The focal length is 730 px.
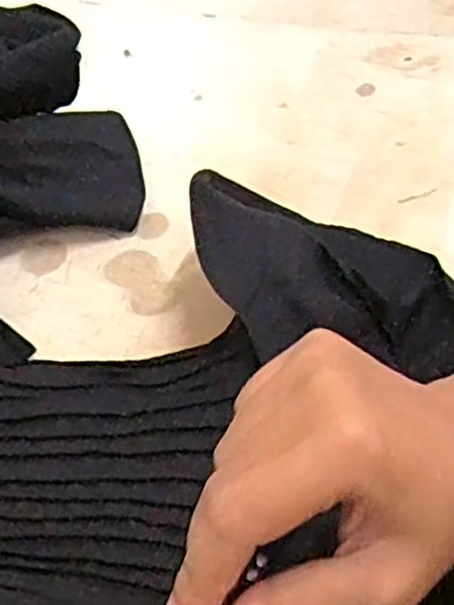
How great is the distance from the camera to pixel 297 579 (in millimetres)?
223

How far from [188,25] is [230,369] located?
1.647 feet

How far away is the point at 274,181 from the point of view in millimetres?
586

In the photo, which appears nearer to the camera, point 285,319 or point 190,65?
point 285,319

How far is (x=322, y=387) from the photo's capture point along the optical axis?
0.220 metres

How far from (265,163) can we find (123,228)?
0.425 ft

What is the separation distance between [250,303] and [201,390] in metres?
0.056

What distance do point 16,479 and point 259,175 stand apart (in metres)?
0.329

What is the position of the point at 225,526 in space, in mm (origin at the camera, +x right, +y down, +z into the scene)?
(0, 58, 202)

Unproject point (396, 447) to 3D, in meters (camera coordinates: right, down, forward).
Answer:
(0.048, 0.040, 0.214)

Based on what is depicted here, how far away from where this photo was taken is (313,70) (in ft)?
2.237

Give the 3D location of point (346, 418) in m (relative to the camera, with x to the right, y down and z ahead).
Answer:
(0.033, 0.031, 0.209)

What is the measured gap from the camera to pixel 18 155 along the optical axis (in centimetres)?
56.2

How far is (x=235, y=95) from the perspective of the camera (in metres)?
0.667

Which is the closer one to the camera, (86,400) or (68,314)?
(86,400)

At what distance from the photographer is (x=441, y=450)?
0.228 m

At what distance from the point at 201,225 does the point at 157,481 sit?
0.539 ft

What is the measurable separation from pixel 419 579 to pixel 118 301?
341 millimetres

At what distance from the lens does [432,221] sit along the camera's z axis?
0.530m

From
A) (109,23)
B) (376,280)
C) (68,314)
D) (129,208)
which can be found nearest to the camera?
(376,280)

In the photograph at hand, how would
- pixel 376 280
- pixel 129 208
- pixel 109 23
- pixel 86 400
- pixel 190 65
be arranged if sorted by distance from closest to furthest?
pixel 86 400, pixel 376 280, pixel 129 208, pixel 190 65, pixel 109 23

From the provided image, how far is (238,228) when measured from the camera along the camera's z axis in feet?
1.471

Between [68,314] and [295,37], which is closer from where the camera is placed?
[68,314]
